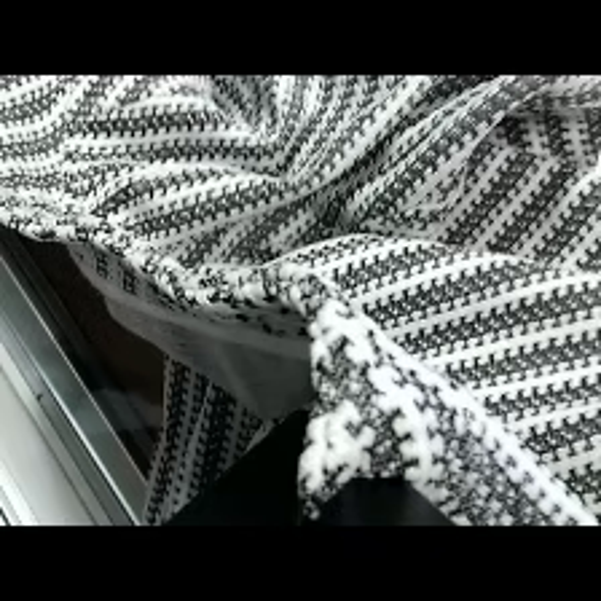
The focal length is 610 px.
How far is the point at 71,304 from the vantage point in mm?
461

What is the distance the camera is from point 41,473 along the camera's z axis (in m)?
0.45

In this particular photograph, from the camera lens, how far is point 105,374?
442mm

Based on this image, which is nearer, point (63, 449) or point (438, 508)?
point (438, 508)

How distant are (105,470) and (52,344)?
10.4 cm

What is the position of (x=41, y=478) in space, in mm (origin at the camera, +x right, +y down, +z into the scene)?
(-160, 106, 449)

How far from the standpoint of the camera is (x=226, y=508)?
0.356 feet

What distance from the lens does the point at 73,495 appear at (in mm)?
438

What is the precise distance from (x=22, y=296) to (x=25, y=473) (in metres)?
0.13

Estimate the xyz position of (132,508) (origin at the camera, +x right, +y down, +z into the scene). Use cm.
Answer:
(-8.7, 11.8, 41.5)

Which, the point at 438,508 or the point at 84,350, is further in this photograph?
the point at 84,350

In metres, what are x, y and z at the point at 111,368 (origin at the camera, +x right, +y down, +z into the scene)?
(-0.108, 0.025, 0.441)

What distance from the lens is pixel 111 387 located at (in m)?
0.44

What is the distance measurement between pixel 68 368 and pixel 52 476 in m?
0.08

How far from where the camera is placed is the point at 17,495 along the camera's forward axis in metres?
0.45

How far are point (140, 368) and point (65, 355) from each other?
0.212ft

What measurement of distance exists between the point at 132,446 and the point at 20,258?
0.589 feet

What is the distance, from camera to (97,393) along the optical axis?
17.36 inches

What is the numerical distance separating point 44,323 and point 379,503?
15.82 inches

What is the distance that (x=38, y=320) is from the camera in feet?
1.53
